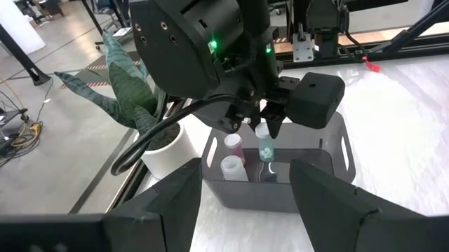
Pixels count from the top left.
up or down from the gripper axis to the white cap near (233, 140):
Down.
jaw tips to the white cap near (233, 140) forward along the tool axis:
0.236m.
